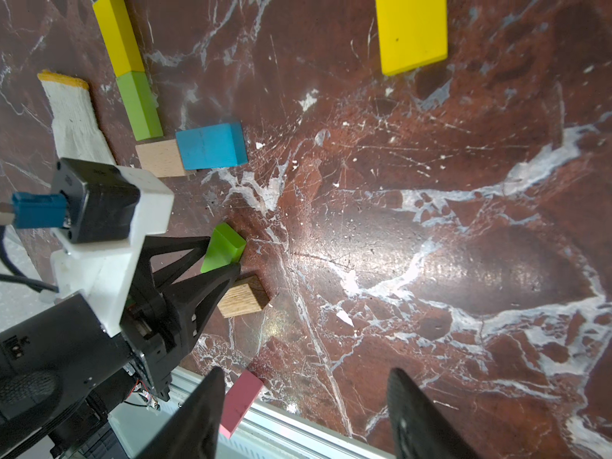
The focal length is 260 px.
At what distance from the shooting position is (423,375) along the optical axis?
0.678 feet

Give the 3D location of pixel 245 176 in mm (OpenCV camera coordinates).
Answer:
(-51, -41, 217)

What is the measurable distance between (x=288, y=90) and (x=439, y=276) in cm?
15.5

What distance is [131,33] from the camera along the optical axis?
213mm

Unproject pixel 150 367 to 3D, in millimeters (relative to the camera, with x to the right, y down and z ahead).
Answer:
(-100, 83, 166)

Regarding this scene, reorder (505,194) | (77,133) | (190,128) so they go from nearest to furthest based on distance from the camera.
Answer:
1. (505,194)
2. (190,128)
3. (77,133)

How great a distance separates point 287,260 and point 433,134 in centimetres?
14.3

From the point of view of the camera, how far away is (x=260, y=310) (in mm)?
246

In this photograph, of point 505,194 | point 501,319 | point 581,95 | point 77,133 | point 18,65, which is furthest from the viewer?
point 18,65

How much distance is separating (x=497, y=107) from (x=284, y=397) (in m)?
0.323

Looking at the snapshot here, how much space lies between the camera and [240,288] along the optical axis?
0.813ft

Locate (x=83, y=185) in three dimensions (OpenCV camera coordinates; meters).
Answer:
(-0.106, -0.019, 0.122)

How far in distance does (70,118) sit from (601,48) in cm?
42.8

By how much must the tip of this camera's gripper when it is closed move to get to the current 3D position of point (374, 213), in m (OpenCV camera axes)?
(0.047, -0.061, 0.084)

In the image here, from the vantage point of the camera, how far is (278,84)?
0.177m

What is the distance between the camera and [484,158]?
0.141 metres

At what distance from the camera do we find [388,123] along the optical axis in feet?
0.510

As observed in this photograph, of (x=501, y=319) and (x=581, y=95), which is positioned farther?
(x=501, y=319)

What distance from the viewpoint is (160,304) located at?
17.7 cm

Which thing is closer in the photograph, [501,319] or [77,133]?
[501,319]

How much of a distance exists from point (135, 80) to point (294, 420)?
0.371 metres

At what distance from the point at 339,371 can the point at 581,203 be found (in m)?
0.212

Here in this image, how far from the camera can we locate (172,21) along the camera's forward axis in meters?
0.196

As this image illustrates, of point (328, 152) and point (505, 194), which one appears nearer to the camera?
point (505, 194)

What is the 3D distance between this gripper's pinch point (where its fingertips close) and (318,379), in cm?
19.6

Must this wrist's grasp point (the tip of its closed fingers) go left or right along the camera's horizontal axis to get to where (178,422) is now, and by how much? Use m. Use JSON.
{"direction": "left", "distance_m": 0.034}

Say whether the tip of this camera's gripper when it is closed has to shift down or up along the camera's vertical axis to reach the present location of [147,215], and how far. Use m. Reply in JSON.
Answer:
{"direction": "up", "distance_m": 0.058}
